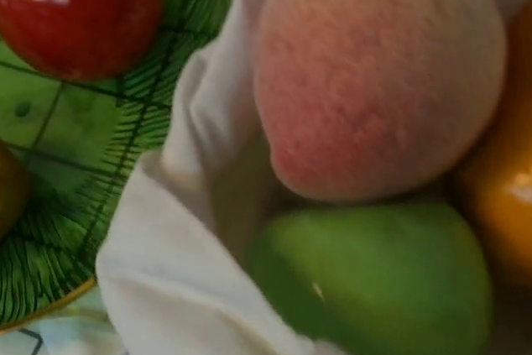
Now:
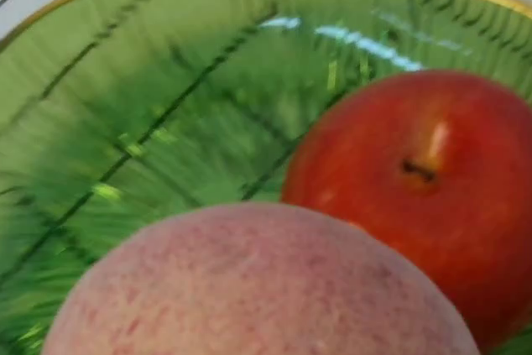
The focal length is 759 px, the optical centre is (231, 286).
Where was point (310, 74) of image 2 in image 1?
out of view
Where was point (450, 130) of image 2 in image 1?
out of view
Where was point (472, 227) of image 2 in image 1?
out of view
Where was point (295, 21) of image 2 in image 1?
out of view
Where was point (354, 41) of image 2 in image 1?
out of view
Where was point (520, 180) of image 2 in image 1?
out of view
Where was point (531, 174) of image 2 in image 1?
out of view
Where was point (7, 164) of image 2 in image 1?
out of view
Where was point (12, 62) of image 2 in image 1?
out of view
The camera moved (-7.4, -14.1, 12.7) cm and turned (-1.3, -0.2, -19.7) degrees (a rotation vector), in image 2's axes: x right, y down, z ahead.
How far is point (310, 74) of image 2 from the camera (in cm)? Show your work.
In image 1: out of view, so can't triangulate
Estimated depth ≈ 27.6 cm
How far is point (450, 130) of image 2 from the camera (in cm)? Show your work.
In image 1: out of view, so can't triangulate
Estimated depth ≈ 19.1 cm
